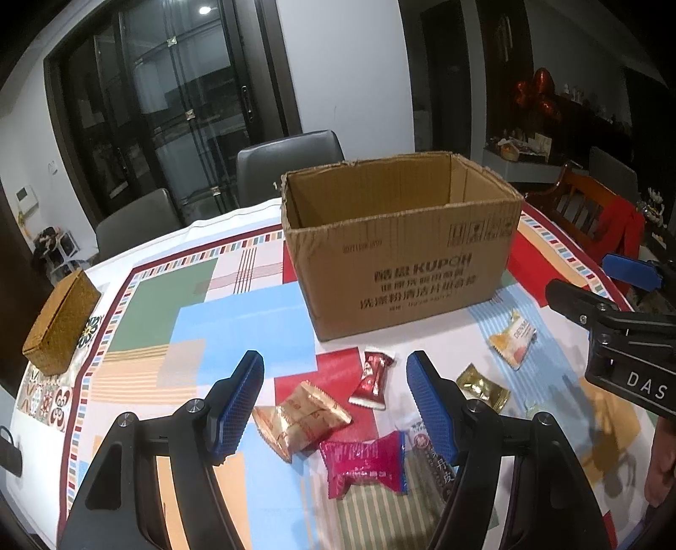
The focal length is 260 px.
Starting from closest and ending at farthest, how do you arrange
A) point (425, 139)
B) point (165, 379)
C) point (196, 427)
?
point (196, 427) < point (165, 379) < point (425, 139)

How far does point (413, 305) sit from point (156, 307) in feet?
1.398

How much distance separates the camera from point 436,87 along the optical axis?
7.704ft

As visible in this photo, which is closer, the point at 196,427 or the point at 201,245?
the point at 196,427

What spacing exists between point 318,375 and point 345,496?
0.426 ft

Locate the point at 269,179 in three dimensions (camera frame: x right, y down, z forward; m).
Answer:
(-0.226, -0.373, 0.820)

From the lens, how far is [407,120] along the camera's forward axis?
3.718 feet

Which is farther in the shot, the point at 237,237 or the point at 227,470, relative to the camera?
the point at 237,237

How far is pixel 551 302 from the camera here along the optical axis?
0.368 ft

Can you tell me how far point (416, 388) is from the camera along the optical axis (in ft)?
0.329

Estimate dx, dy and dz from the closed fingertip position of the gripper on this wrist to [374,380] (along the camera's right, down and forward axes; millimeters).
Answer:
(38, 53, 103)

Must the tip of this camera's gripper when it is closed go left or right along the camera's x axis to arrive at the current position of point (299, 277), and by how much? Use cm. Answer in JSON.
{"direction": "left", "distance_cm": 3.0}

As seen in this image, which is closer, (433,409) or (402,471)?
(433,409)

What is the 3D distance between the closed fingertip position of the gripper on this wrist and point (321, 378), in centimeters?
14.4

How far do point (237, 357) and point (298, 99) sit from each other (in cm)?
122.3

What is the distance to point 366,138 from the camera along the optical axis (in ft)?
3.910

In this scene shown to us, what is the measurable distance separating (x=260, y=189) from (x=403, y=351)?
0.771 meters

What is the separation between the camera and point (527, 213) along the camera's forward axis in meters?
0.438

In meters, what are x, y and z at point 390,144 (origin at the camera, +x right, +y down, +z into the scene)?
(0.296, -0.767, 1.222)

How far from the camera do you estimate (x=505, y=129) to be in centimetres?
176.0

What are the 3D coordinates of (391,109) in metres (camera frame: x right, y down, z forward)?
(0.293, -0.917, 1.088)

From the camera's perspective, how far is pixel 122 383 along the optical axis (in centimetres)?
27.7

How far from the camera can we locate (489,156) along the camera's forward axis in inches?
73.53

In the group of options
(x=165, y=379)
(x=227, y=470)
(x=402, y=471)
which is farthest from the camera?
(x=165, y=379)

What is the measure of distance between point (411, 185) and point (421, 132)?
11.096ft

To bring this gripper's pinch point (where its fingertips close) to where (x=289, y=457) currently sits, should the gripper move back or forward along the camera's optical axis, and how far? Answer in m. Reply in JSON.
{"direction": "forward", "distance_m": 0.045}

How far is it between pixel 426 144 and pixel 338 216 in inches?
136.45
